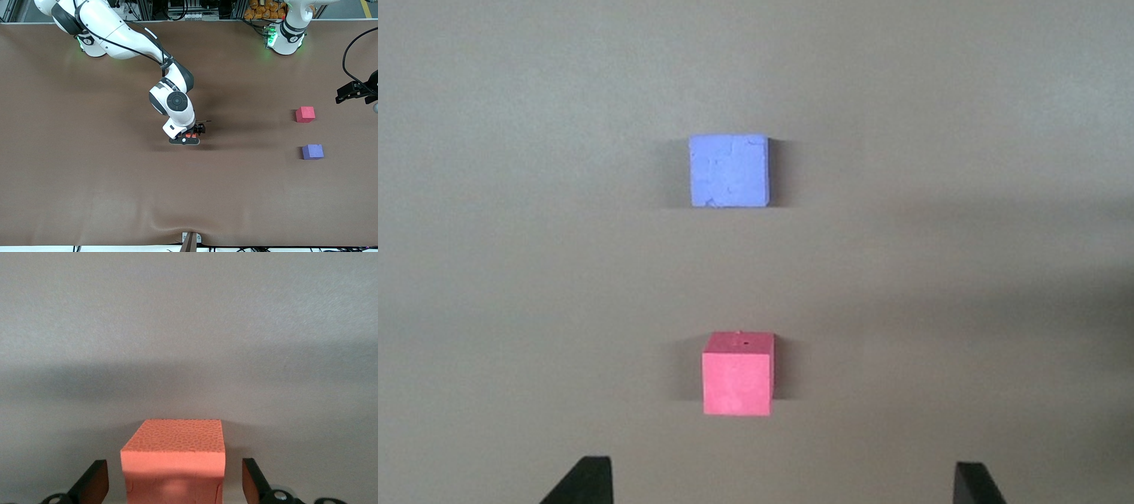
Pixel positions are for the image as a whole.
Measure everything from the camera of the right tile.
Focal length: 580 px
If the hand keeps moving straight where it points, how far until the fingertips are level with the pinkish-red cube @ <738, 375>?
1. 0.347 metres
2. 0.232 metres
1
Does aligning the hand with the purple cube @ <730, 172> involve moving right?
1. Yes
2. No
2
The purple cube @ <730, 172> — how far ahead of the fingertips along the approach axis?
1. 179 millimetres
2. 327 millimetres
2
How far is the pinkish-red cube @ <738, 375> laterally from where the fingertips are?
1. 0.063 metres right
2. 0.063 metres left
2
